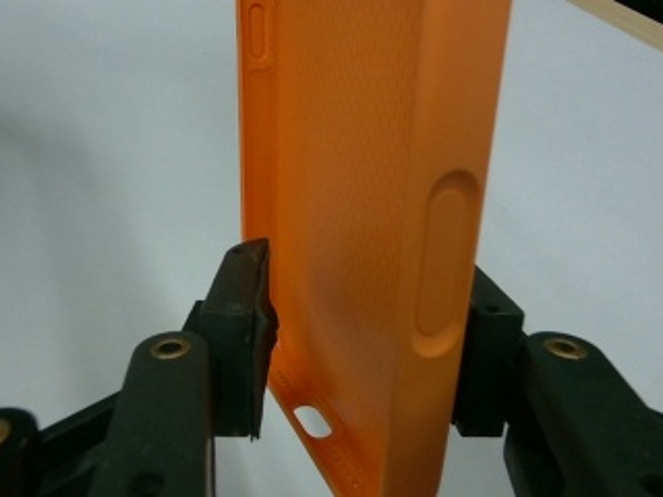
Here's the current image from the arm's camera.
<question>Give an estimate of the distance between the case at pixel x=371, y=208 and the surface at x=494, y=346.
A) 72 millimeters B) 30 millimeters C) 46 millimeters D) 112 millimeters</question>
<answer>B</answer>
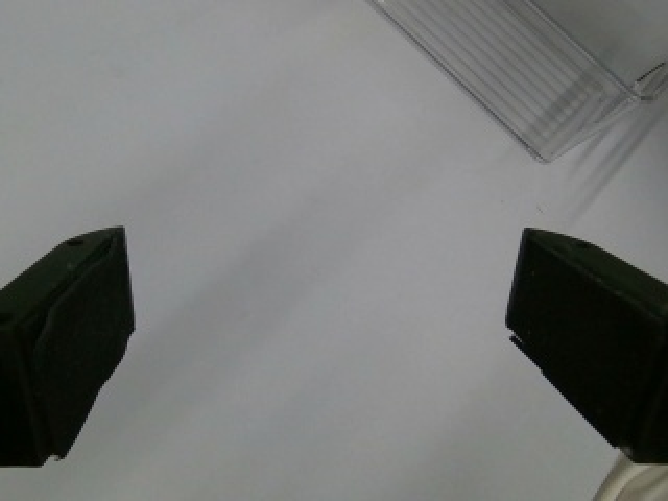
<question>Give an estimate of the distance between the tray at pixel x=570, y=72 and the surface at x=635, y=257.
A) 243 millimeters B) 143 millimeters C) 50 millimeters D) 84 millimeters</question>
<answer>B</answer>
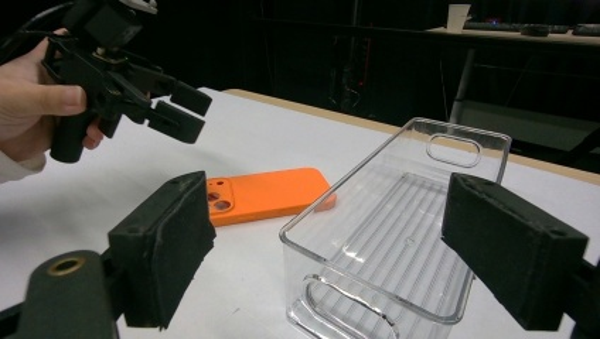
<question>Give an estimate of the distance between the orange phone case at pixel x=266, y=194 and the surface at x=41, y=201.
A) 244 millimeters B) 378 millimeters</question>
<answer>A</answer>
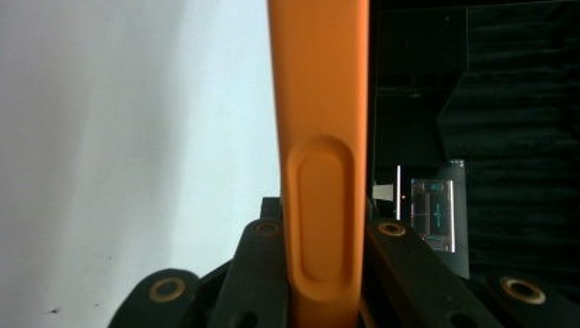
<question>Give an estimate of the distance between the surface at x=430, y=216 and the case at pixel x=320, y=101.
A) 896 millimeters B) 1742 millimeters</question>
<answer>B</answer>
